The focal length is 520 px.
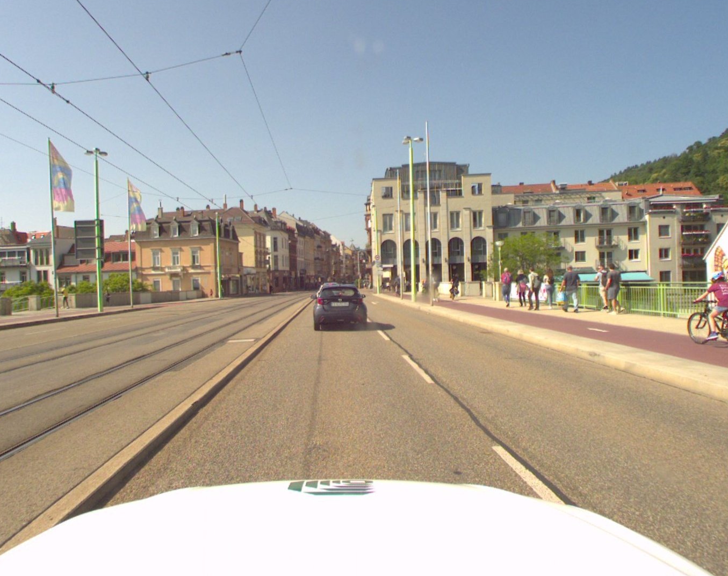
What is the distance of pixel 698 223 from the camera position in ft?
218

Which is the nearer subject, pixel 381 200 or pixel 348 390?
pixel 348 390

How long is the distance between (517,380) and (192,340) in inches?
355

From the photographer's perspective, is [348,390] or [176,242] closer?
[348,390]

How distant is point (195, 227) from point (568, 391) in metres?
67.0

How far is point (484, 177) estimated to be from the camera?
221 ft

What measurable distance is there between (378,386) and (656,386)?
3.92 m

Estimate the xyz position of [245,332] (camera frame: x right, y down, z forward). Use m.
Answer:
(-3.70, 1.34, 15.72)

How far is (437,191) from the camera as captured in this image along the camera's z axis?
6968 cm

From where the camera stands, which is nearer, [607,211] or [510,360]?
[510,360]

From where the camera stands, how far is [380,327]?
17809 millimetres

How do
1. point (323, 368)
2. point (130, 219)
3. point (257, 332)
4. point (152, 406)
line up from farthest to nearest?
point (130, 219) > point (257, 332) > point (323, 368) > point (152, 406)

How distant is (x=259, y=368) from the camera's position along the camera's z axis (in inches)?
363

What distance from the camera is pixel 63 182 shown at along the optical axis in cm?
2799

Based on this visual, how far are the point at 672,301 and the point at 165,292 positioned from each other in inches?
1979

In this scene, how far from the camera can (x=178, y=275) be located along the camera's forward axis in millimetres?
68787

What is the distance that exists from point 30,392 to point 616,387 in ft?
27.0

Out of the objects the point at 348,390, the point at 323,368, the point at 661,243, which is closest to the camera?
the point at 348,390

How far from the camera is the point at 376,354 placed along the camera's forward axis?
1092 cm

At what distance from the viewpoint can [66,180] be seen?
28.0 m

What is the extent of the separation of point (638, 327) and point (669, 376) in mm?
6216

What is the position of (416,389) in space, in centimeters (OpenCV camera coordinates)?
(70, 140, 740)

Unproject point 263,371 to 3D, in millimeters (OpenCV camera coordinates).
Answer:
(-1768, 1430, 8922)
